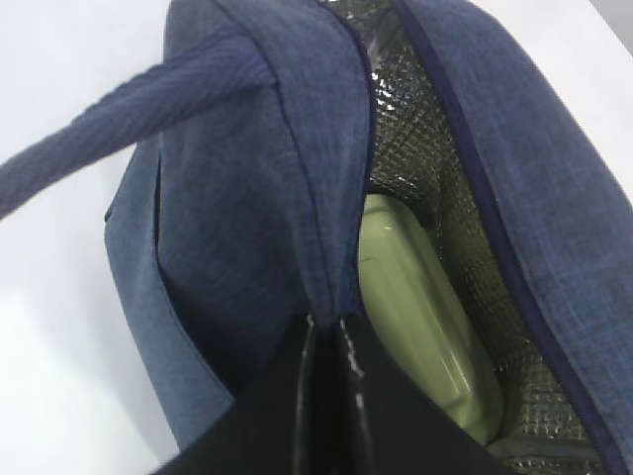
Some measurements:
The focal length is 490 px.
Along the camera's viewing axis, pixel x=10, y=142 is 25.8 cm out.
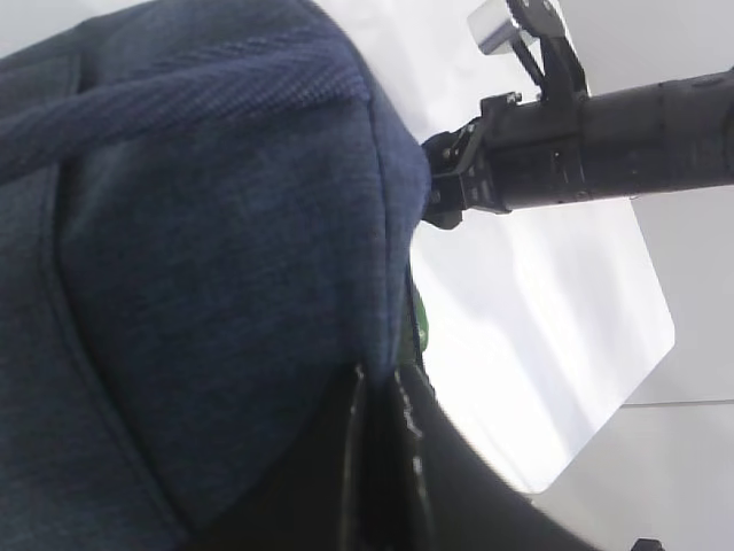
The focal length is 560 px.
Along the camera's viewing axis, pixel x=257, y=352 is 11.5 cm out.
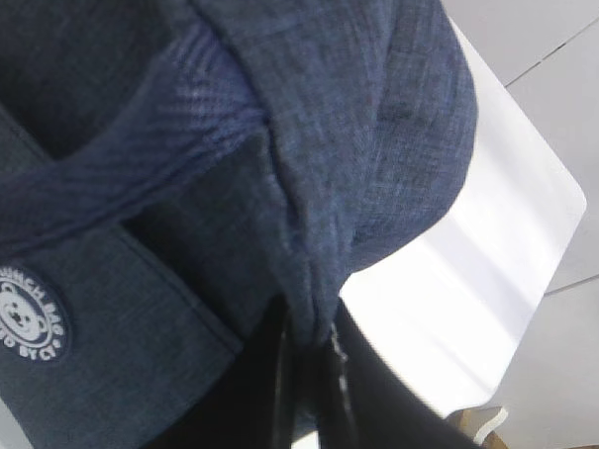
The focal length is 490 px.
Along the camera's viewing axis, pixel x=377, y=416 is 7.0 cm out.
